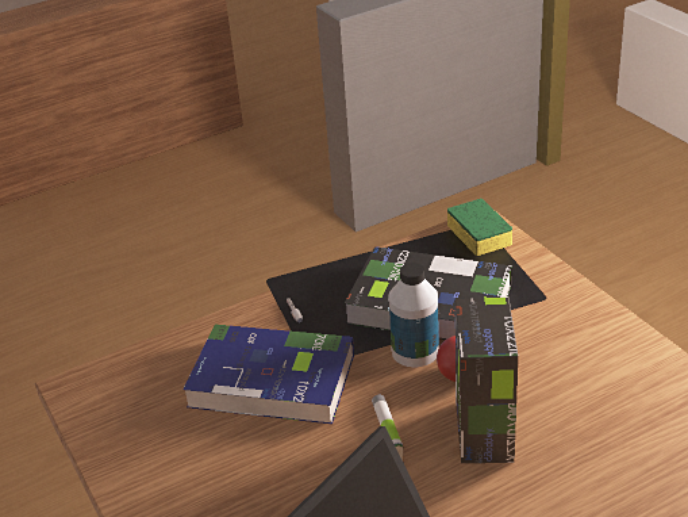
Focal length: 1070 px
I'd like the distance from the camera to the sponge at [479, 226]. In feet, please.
5.1 ft

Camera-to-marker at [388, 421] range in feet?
4.2 ft

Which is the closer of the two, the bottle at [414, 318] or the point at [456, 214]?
the bottle at [414, 318]

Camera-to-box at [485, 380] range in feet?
3.8 ft

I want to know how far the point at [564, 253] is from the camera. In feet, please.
9.5 ft

